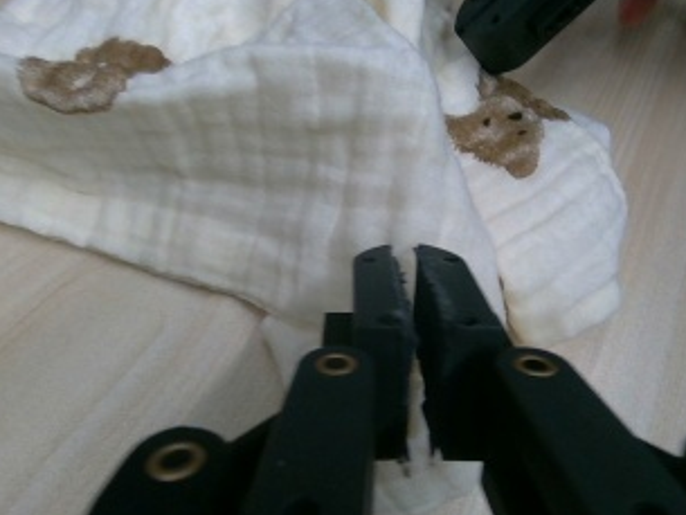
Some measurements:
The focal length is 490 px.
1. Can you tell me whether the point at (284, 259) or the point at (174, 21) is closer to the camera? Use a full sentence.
Between the point at (284, 259) and the point at (174, 21), the one more in the foreground is the point at (284, 259).
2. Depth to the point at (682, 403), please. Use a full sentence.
The point at (682, 403) is at a depth of 132 millimetres.
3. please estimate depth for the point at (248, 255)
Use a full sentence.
The photo places the point at (248, 255) at a depth of 116 millimetres.
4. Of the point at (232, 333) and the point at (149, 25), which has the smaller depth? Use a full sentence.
Between the point at (232, 333) and the point at (149, 25), the one closer to the camera is the point at (232, 333).
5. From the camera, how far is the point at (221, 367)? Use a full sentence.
The point at (221, 367) lies at roughly 124 millimetres from the camera.
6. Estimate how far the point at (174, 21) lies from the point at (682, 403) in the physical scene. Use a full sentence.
The Euclidean distance from the point at (682, 403) to the point at (174, 21) measures 198 millimetres.
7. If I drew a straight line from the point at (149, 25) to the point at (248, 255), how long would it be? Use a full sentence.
Going straight from the point at (149, 25) to the point at (248, 255) covers 101 millimetres.
